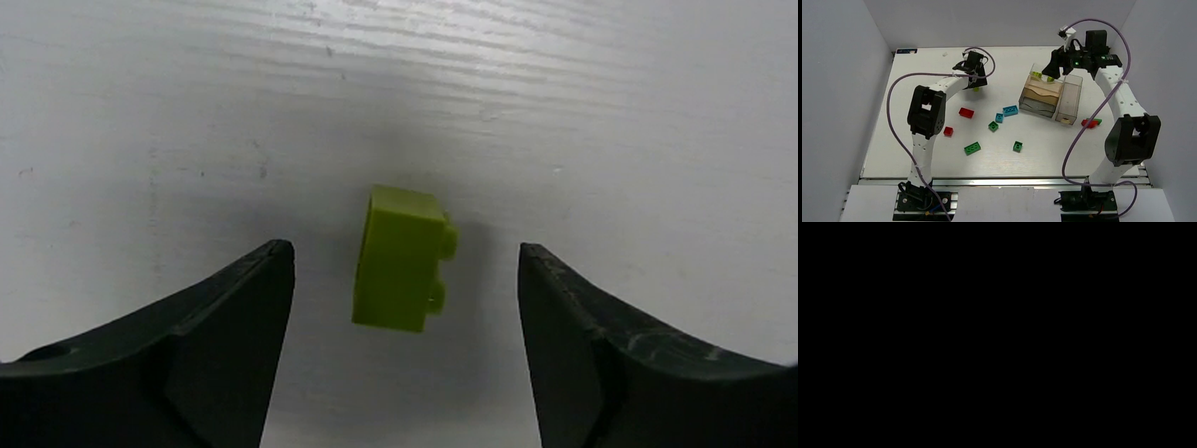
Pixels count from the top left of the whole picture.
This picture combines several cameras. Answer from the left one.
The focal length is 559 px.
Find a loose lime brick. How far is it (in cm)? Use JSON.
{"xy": [402, 256], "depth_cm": 14.2}
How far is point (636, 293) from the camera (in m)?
0.18
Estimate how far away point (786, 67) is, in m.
0.17
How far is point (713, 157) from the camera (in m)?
0.18
